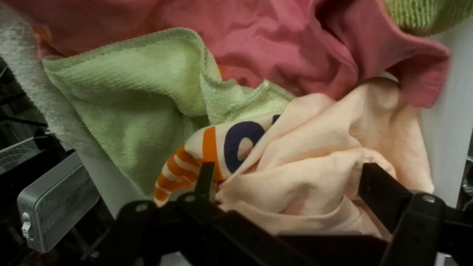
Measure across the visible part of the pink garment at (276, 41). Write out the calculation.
Physical size ≈ 21.5 cm
Edge pixels: (30, 20), (449, 57)
Size in the image = √((449 − 30)² + (57 − 20)²) = 421 px
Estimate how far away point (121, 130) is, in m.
0.209
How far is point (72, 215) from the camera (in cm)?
183.7
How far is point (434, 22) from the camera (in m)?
0.115
